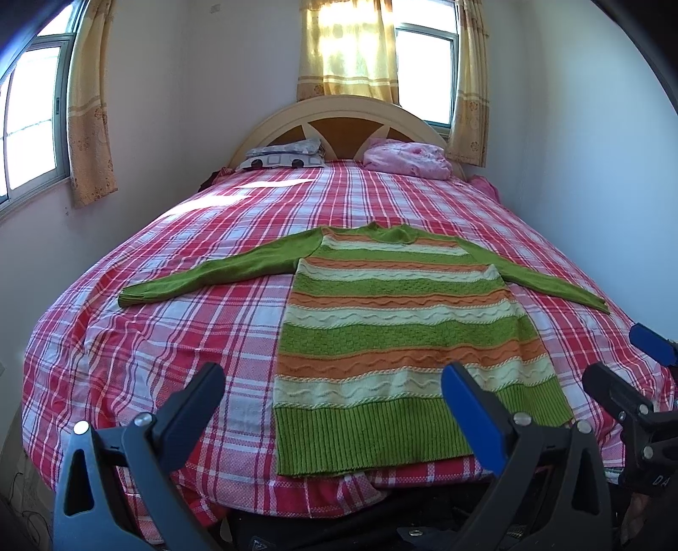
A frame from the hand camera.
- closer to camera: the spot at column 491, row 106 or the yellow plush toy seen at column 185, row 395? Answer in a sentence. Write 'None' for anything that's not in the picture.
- None
- Give the pixel coordinates of the bed. Write 'None' for anything that's not in the picture.
- column 148, row 339
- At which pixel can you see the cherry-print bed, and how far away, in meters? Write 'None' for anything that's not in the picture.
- None
- Say whether the spot at column 256, row 85 is located less than 0.9 m from the camera that shot this. Answer yes or no.
- no
